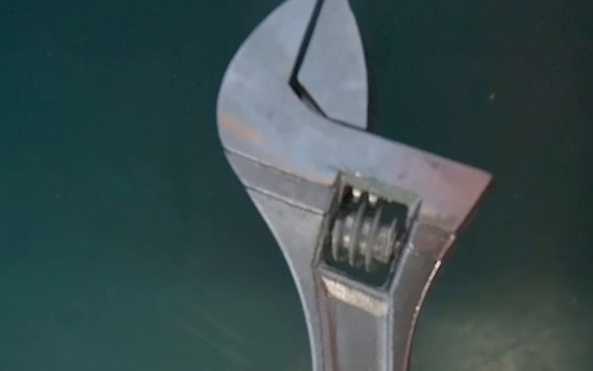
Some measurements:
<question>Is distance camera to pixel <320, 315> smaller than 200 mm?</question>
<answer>yes</answer>
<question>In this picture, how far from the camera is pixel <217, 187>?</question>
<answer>Roughly 15.9 cm.</answer>
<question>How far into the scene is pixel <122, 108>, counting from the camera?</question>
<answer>Estimated at 16.7 cm.</answer>
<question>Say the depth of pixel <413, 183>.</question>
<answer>Close to 8.0 cm.</answer>
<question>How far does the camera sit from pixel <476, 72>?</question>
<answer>Estimated at 12.9 cm.</answer>
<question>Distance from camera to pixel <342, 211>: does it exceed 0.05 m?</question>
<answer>yes</answer>
